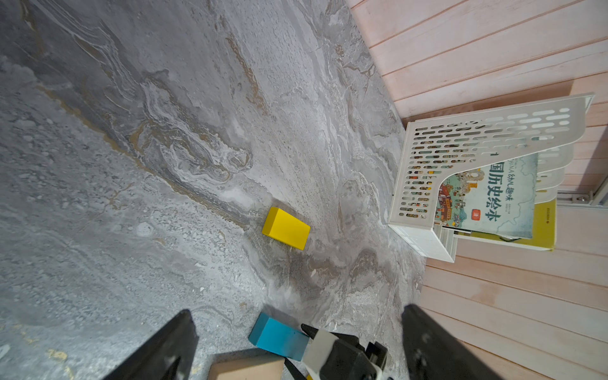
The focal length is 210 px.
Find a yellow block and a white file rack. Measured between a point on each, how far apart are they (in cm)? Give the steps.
Yellow block: at (286, 228), depth ~ 24.2 cm
White file rack: at (452, 144), depth ~ 45.0 cm
Difference in the image plane ~ 36.7 cm
Depth difference = 45.0 - 24.2 = 20.8 cm
Straight-line distance = sqrt(difference in the image plane**2 + depth difference**2) = sqrt(36.7**2 + 20.8**2) = 42.2 cm
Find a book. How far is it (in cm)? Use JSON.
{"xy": [486, 197], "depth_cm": 43.1}
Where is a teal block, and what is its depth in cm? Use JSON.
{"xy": [273, 337], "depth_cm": 23.6}
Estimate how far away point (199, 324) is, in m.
0.192
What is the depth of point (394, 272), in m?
0.527
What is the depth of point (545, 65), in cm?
35.1
